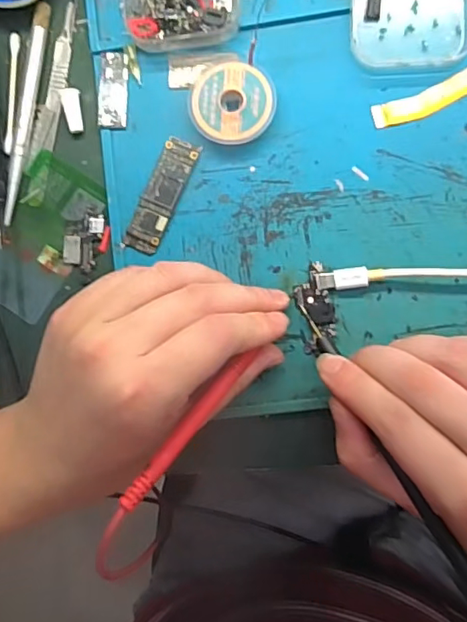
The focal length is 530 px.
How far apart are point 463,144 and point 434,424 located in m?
0.15

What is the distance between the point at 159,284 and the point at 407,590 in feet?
1.27

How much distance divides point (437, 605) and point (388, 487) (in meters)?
0.29

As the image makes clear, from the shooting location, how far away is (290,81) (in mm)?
276

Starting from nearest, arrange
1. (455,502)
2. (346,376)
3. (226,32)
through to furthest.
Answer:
(455,502) < (346,376) < (226,32)

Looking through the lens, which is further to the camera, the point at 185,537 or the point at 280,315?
the point at 185,537

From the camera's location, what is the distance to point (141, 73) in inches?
11.10

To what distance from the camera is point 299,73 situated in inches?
10.86

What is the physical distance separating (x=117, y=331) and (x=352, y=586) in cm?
36.8

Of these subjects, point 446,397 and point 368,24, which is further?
point 368,24

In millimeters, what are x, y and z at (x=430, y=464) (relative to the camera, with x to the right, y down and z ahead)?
(77, 59, 216)

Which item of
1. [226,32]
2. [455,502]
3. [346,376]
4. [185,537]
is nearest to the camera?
[455,502]

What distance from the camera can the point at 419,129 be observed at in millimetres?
273

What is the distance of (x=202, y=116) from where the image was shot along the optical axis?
269 mm

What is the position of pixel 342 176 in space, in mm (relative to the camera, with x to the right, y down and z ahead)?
(58, -72, 276)

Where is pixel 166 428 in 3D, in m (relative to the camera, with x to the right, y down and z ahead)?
(-0.029, 0.050, 0.232)

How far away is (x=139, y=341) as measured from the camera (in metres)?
0.22

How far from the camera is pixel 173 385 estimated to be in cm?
21.4

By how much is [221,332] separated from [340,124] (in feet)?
0.45

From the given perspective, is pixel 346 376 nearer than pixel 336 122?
Yes

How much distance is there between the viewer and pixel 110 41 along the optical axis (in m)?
0.28

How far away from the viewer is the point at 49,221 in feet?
0.95

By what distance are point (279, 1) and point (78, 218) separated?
16.4 cm
